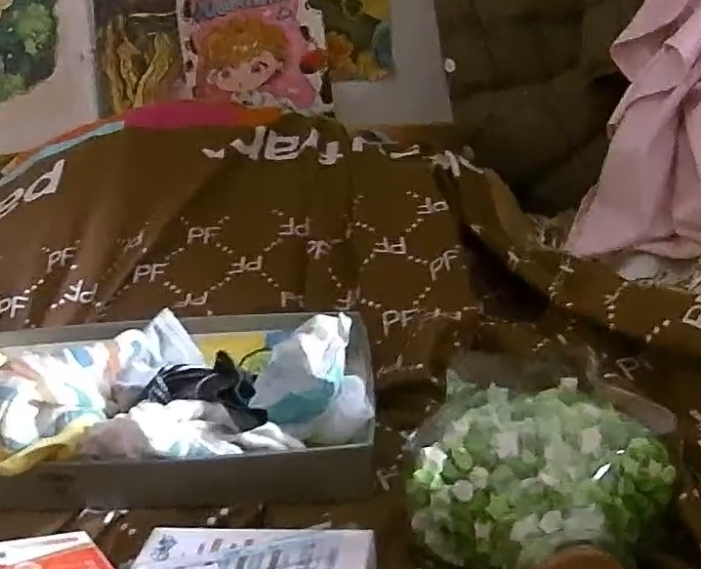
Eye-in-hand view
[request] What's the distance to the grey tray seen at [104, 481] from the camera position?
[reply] 38.6 centimeters
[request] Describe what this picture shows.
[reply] A brown cloth printed with PF letters is spread out with an open grey box of crumpled items, a clear bag of green and white pieces and some printed items on it, with colourful pictures and pink fabric behind.
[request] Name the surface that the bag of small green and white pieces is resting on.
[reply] the brown patterned fabric
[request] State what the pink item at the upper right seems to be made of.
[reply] fabric
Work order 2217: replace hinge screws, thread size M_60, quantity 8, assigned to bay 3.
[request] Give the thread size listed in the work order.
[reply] M_60
